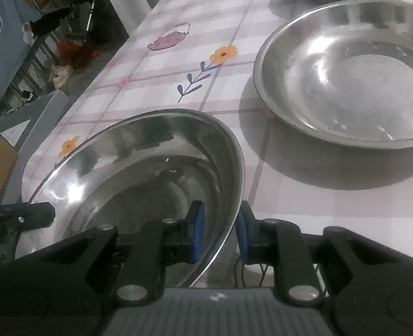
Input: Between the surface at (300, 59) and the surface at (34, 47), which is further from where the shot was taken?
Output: surface at (34, 47)
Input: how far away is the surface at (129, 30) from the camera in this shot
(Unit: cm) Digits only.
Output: 162.6
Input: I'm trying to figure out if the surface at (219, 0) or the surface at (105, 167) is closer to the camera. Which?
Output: surface at (105, 167)
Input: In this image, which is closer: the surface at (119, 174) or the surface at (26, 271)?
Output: surface at (26, 271)
